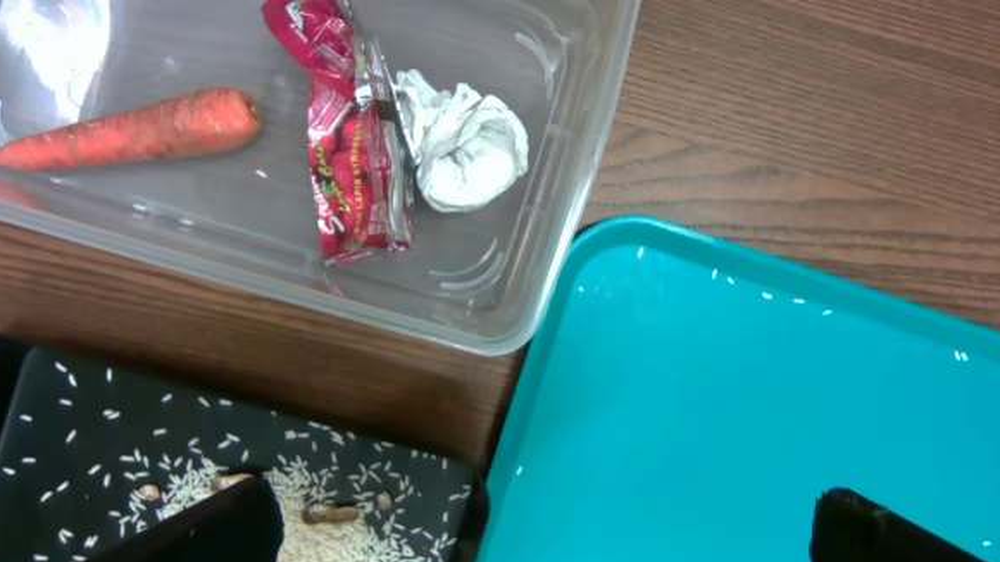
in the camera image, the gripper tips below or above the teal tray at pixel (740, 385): Below.
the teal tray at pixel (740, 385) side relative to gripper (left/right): Right.
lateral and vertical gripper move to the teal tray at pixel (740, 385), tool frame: Right by 0.115 meters, down by 0.114 meters.
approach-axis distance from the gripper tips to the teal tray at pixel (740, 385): 0.209 meters.
